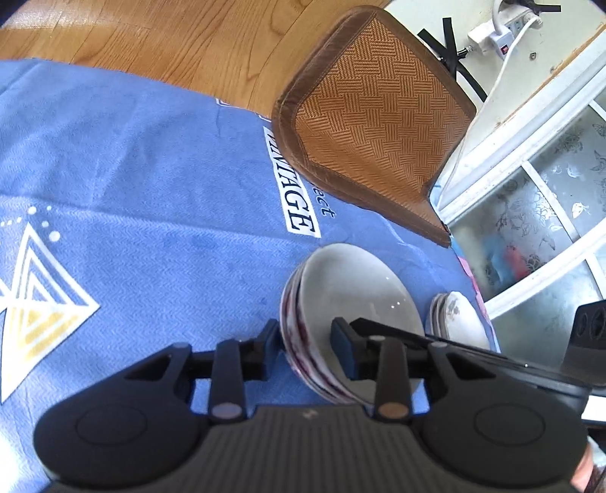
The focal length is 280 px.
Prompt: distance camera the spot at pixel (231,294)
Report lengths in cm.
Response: 16.6 cm or so.

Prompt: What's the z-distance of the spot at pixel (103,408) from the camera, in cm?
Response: Looks like 4.9 cm.

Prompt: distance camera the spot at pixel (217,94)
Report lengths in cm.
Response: Looks like 31.1 cm.

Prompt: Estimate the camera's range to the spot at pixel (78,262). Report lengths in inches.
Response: Roughly 4.5 in from the viewpoint.

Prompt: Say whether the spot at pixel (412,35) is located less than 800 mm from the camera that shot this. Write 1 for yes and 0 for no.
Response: 1

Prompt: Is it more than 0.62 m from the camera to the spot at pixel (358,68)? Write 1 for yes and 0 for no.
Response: 0

